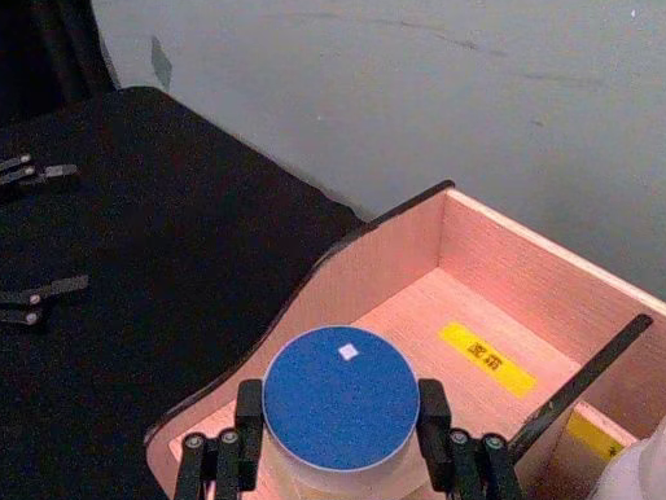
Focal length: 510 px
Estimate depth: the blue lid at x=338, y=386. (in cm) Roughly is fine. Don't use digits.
fifteen centimetres
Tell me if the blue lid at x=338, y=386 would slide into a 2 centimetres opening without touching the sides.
nope
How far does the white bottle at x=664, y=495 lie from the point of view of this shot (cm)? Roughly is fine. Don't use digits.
eleven centimetres
